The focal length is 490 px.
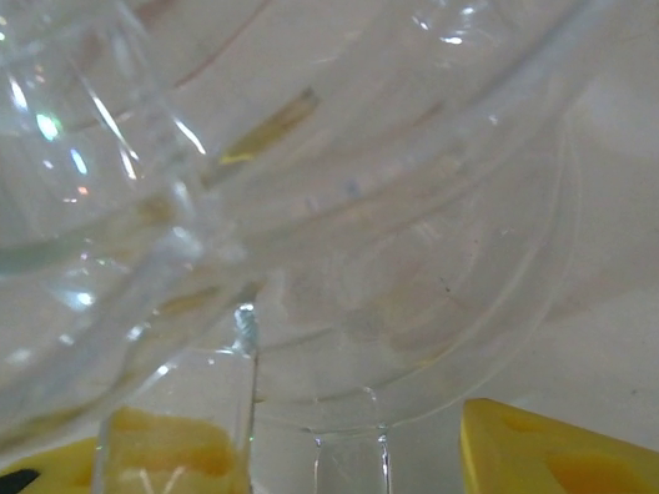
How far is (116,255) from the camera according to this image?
147 millimetres

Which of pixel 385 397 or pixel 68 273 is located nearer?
pixel 385 397

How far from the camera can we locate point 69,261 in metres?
0.15

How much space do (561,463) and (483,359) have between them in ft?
0.14

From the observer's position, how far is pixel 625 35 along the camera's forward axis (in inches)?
4.83

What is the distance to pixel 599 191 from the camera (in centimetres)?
11.4

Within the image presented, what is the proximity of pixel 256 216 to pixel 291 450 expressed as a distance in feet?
0.20

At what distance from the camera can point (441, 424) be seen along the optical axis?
0.11 meters

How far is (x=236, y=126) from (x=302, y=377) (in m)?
0.08

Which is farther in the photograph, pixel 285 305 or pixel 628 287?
pixel 285 305

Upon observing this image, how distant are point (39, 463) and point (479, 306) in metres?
0.09

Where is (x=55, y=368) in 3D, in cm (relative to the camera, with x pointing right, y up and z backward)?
(-7.6, -3.4, -13.9)

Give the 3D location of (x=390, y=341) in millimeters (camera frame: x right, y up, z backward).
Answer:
(15, -23, -118)

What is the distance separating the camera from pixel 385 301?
12.1 centimetres

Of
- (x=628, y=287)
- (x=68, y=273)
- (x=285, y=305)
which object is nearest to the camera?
(x=628, y=287)

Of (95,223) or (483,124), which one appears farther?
(95,223)

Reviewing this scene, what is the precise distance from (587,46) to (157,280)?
5.19 inches

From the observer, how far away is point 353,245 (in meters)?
0.13

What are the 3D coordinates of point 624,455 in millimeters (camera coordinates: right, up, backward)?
(42, -30, -67)

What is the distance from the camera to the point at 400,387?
0.376ft

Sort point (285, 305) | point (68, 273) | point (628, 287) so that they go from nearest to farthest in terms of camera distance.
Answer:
1. point (628, 287)
2. point (285, 305)
3. point (68, 273)

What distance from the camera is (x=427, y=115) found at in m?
0.13

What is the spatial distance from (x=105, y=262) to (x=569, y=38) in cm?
14.5
